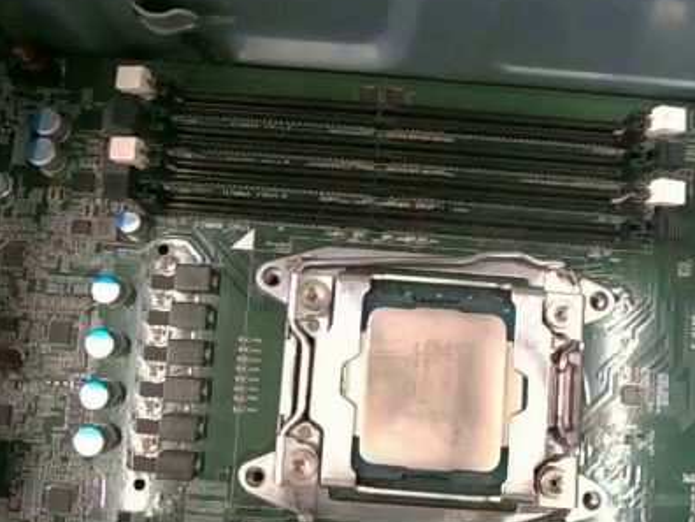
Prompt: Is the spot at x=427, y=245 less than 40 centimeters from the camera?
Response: yes

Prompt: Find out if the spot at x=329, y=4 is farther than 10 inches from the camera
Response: no

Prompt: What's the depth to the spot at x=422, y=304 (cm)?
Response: 19.5 centimeters

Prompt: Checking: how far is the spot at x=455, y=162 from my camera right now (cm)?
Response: 20.3 centimeters

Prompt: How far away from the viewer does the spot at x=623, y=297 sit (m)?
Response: 0.200 meters

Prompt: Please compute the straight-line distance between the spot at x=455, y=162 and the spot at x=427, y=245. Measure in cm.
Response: 2.5 centimeters

